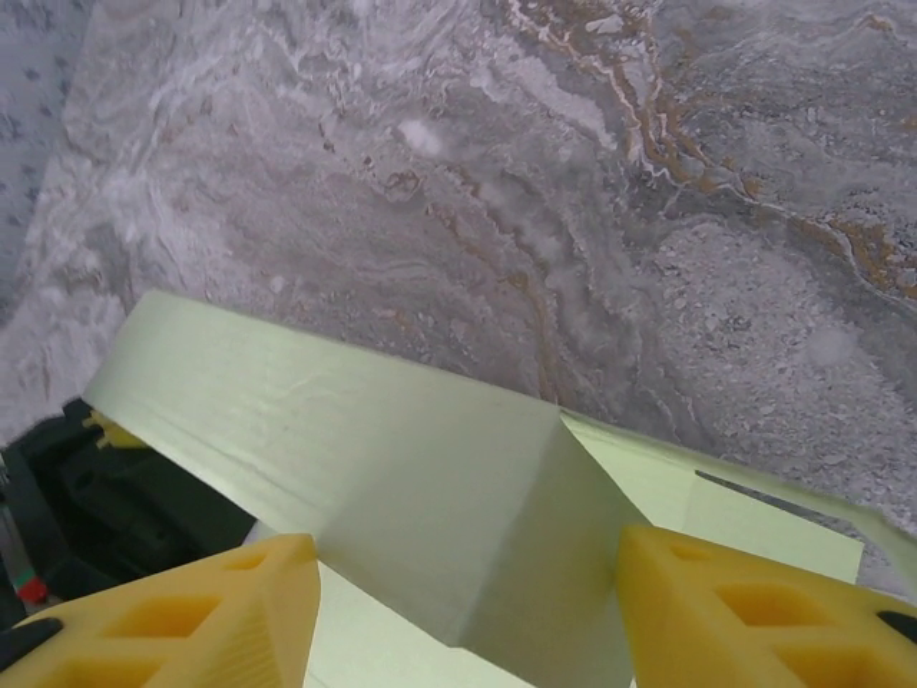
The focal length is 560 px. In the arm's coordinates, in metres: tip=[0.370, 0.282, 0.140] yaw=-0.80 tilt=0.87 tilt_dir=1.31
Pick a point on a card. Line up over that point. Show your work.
Card: at (431, 489)
Where the gripper would land: (466, 556)
Offset right in the image ≈ -0.002 m
Offset up in the image ≈ 0.011 m
Image right, in the arm's axes = (cos(yaw), sin(yaw)) = (cos(-0.80), sin(-0.80)) = (0.697, -0.717)
Image up, in the arm's axes = (-sin(yaw), cos(yaw)) = (0.717, 0.697)
Move = offset right × image right + offset up × image up = -0.002 × (0.697, -0.717) + 0.011 × (0.717, 0.697) = (0.006, 0.009) m
New position = tip + move = (0.370, 0.282) + (0.006, 0.009) = (0.376, 0.291) m
Length of the move = √(0.006² + 0.009²) = 0.011 m
Lined up before the move (within 0.02 m)? 0.011 < 0.02, so yes
